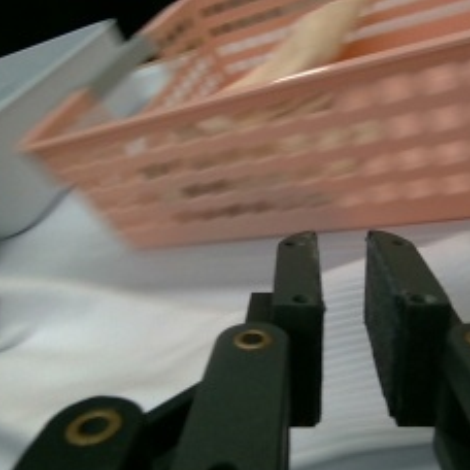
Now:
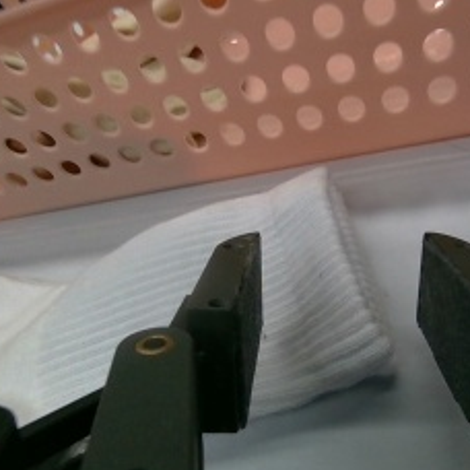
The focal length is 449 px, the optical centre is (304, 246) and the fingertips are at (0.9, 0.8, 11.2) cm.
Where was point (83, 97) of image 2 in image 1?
[261, 158]
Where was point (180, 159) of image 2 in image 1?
[333, 210]
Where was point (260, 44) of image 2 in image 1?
[426, 123]
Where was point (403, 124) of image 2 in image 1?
out of view
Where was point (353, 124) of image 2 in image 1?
out of view
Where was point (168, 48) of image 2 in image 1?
[346, 123]
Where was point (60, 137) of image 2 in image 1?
[232, 187]
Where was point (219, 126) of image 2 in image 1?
[375, 186]
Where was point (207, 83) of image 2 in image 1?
[371, 151]
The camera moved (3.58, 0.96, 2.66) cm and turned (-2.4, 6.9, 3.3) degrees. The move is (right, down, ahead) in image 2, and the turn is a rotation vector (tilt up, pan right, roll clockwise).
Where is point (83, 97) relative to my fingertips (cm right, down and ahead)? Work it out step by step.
Match in image 1: (261, 158)
Lens distortion: small
With the camera's turn undone = (261, 158) rotated by (2.4, -6.9, -3.3) degrees = (199, 141)
Disparity in x = 199 − 83 = 116 px
Pixels from centre = 199 − 304 = -105 px
Depth = (focal length × move right − pixels from centre × move ahead) ÷ disparity = (449 × 3.58 − (-105) × 2.66) ÷ 116 = (1607.42 − (-279.3)) ÷ 116 = 1886.72 ÷ 116 = 16.3 cm
Right of the camera = (x − centre x) × depth ÷ focal length = (83 − 304) × 16.3 ÷ 449 = -8.0 cm
Down from the camera = (y − centre y) × depth ÷ focal length = (97 − 246) × 16.3 ÷ 449 = -5.4 cm
From the fingertips = (right, down, depth) − fingertips = (-8.0, -5.4, 16.3) − (0.9, 0.8, 11.2) = (-8.9, -6.2, 5.1) cm
Between the fingers? no
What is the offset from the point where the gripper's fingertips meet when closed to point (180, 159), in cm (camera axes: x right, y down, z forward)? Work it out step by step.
Match in image 1: (333, 210)
Lens distortion: small
With the camera's turn undone = (333, 210) rotated by (2.4, -6.9, -3.3) degrees = (276, 191)
Disparity in x = 276 − 180 = 96 px
Pixels from centre = 276 − 304 = -28 px
Depth = (focal length × move right − pixels from centre × move ahead) ÷ disparity = (449 × 3.58 − (-28) × 2.66) ÷ 96 = (1607.42 − (-74.48)) ÷ 96 = 1681.9 ÷ 96 = 17.5 cm
Right of the camera = (x − centre x) × depth ÷ focal length = (180 − 304) × 17.5 ÷ 449 = -4.8 cm
Down from the camera = (y − centre y) × depth ÷ focal length = (159 − 246) × 17.5 ÷ 449 = -3.4 cm
From the fingertips = (right, down, depth) − fingertips = (-4.8, -3.4, 17.5) − (0.9, 0.8, 11.2) = (-5.7, -4.2, 6.3) cm
Between the fingers? no
